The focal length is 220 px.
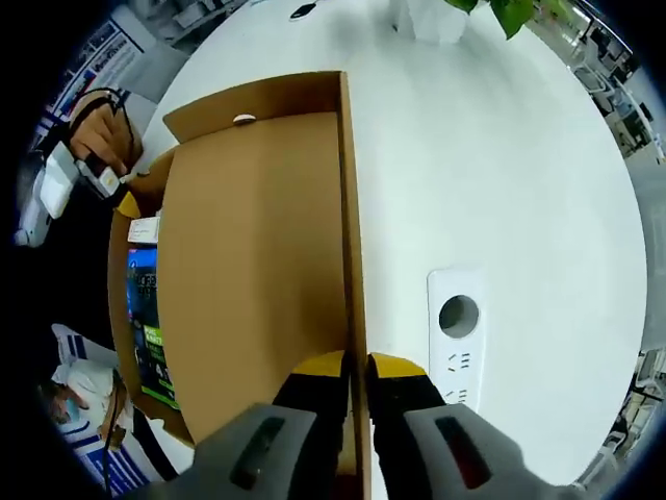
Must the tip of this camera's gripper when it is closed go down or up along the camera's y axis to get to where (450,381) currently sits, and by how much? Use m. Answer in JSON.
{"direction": "down", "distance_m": 0.073}

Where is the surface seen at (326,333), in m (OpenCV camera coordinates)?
(-0.012, 0.046, 0.120)

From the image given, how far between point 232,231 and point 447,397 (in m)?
0.244

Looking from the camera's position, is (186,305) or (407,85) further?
(407,85)

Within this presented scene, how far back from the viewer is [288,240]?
129mm

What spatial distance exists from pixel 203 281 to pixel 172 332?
0.053 meters

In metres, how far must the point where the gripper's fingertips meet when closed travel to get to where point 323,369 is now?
0.046

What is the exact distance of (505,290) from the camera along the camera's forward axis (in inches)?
6.99

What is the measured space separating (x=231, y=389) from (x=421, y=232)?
204 mm

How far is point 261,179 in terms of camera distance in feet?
0.444

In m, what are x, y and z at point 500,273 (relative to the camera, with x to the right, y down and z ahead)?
(0.152, 0.020, 0.180)

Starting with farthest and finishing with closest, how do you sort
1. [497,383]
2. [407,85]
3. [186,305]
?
[407,85], [497,383], [186,305]

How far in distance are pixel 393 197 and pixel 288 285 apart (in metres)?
0.133

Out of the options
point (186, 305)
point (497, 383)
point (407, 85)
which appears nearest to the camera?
point (186, 305)

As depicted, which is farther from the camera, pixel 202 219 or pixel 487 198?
pixel 487 198

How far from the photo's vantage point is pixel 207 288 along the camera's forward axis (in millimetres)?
123

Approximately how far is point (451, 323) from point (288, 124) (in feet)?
0.723

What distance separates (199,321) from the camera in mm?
119

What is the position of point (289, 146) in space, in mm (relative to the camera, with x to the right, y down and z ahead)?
(-41, -76, 140)

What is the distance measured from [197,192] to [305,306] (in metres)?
0.119

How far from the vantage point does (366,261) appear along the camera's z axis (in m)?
0.199

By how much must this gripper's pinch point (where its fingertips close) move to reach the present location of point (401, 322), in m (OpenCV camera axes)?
(0.037, 0.008, 0.061)

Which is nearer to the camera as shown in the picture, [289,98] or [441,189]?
[289,98]

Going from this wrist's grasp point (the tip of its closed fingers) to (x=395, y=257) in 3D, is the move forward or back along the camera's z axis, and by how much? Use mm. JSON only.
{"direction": "forward", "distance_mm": 69}

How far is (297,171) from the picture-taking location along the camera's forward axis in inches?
5.37

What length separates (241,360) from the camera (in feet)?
0.384

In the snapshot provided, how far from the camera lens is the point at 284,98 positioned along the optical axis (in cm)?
12.7
